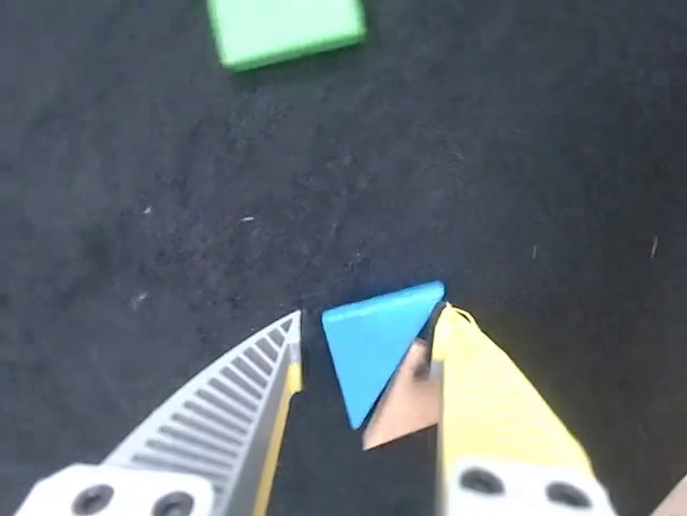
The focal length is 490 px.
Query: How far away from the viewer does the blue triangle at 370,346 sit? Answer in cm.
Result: I'd say 13.4 cm.
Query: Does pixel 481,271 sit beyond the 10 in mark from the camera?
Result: No
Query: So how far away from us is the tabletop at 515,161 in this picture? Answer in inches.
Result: Approximately 5.2 in.
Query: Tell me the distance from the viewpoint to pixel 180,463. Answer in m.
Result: 0.080 m, roughly.
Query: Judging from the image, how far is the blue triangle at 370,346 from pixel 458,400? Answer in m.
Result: Approximately 0.041 m.
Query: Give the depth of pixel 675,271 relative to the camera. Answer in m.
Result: Maybe 0.137 m.
